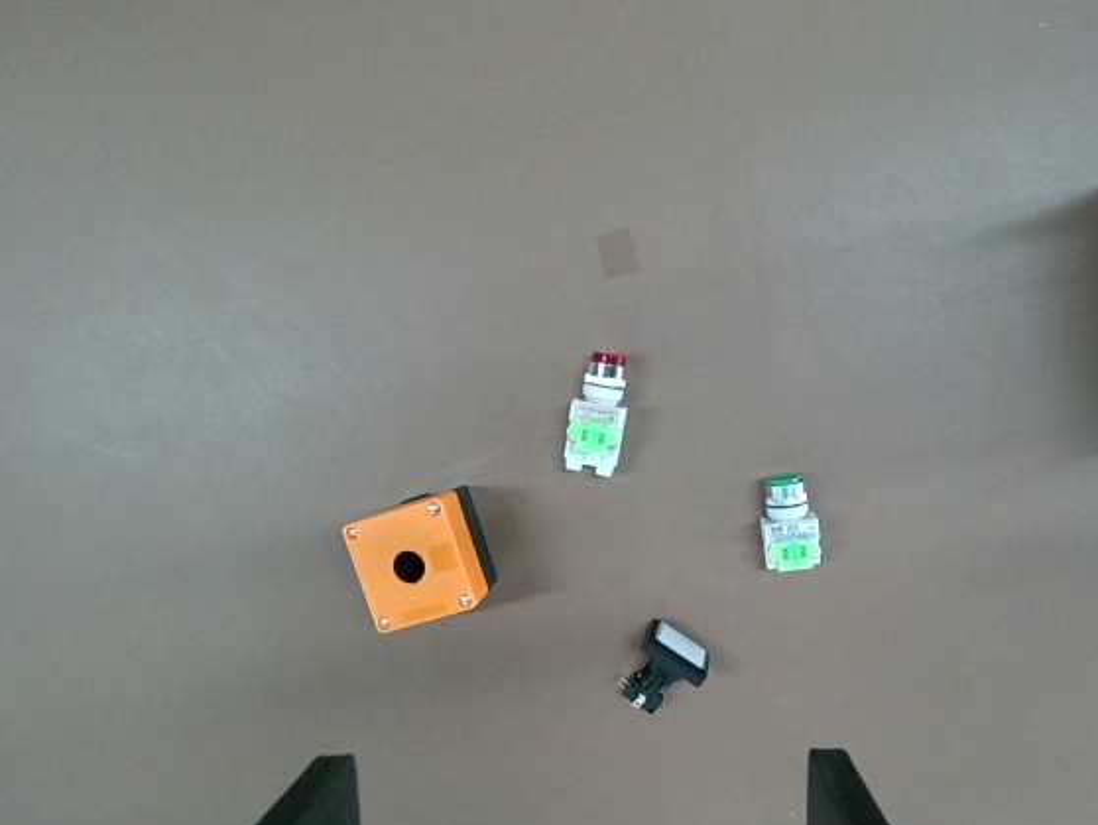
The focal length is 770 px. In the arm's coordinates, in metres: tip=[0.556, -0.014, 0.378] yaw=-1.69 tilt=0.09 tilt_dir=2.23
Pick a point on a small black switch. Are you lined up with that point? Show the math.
Small black switch: pixel (664, 664)
Spot straight below the gripper: (656, 486)
Offset right in the picture ≈ 0.005 m
Offset up in the picture ≈ -0.120 m
Picture right, in the arm's axes = (cos(yaw), sin(yaw)) = (cos(-1.69), sin(-1.69)) = (-0.119, -0.993)
Picture up, in the arm's axes = (-sin(yaw), cos(yaw)) = (0.993, -0.119)
Move = offset right * picture right + offset up * picture up = 0.005 * (-0.119, -0.993) + (-0.120) * (0.993, -0.119) = (-0.120, 0.009) m
New position = tip + move = (0.556, -0.014) + (-0.120, 0.009) = (0.436, -0.005) m
Distance to move = sqrt((-0.120)^2 + 0.009^2) = 0.120 m
Lined up (within 0.02 m)? 0.120 >= 0.02, so no
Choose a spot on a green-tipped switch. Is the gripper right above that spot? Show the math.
Green-tipped switch: pixel (790, 528)
Spot straight below the gripper: (656, 486)
Offset right in the picture ≈ 0.092 m
Offset up in the picture ≈ -0.025 m
Picture right, in the arm's axes = (cos(yaw), sin(yaw)) = (cos(-1.69), sin(-1.69)) = (-0.119, -0.993)
Picture up, in the arm's axes = (-sin(yaw), cos(yaw)) = (0.993, -0.119)
Move = offset right * picture right + offset up * picture up = 0.092 * (-0.119, -0.993) + (-0.025) * (0.993, -0.119) = (-0.036, -0.088) m
New position = tip + move = (0.556, -0.014) + (-0.036, -0.088) = (0.520, -0.102) m
Distance to move = sqrt((-0.036)^2 + (-0.088)^2) = 0.095 m
Lined up (within 0.02 m)? 0.095 >= 0.02, so no
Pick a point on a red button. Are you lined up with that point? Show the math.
Red button: pixel (599, 416)
Spot straight below the gripper: (656, 486)
Offset right in the picture ≈ -0.036 m
Offset up in the picture ≈ 0.052 m
Picture right, in the arm's axes = (cos(yaw), sin(yaw)) = (cos(-1.69), sin(-1.69)) = (-0.119, -0.993)
Picture up, in the arm's axes = (-sin(yaw), cos(yaw)) = (0.993, -0.119)
Move = offset right * picture right + offset up * picture up = -0.036 * (-0.119, -0.993) + 0.052 * (0.993, -0.119) = (0.056, 0.030) m
New position = tip + move = (0.556, -0.014) + (0.056, 0.030) = (0.612, 0.016) m
Distance to move = sqrt(0.056^2 + 0.030^2) = 0.064 m
Lined up (within 0.02 m)? 0.064 >= 0.02, so no
